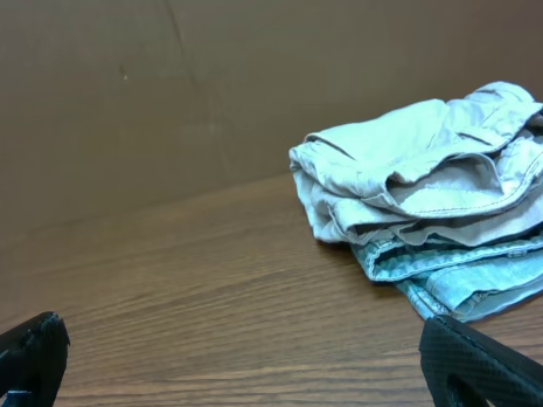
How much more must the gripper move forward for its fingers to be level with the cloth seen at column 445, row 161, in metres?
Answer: 0.250
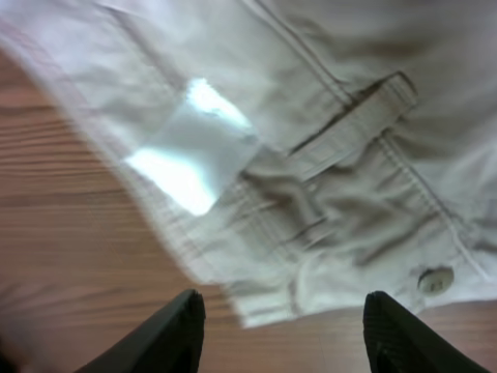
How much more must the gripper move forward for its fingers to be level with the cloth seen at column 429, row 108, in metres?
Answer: 0.085
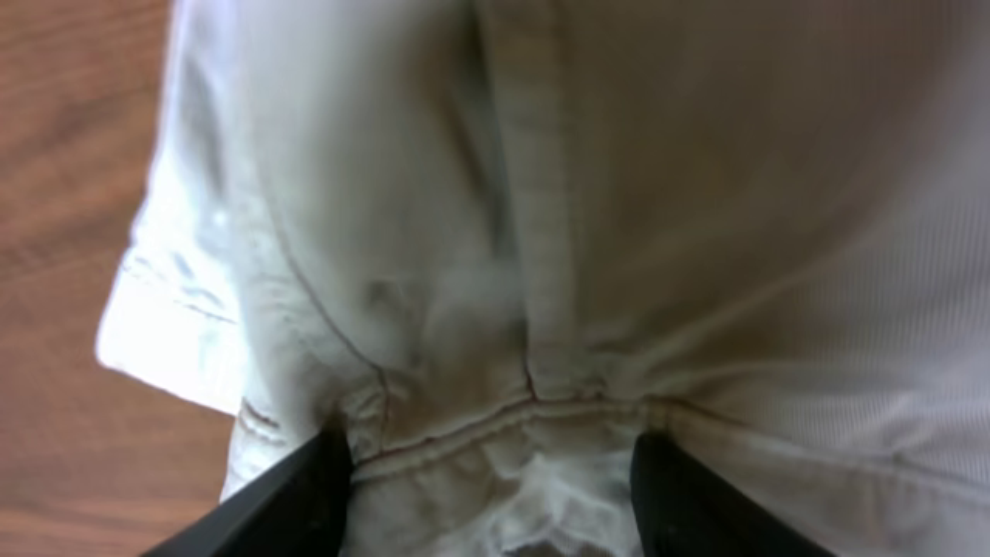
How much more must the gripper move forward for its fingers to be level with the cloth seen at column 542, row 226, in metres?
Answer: 0.032
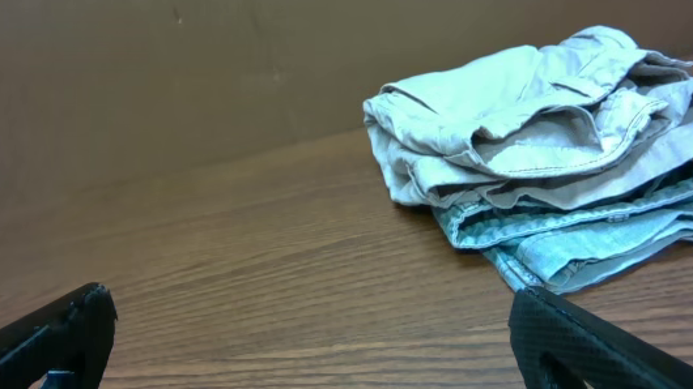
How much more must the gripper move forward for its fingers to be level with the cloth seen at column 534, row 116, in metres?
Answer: 0.244
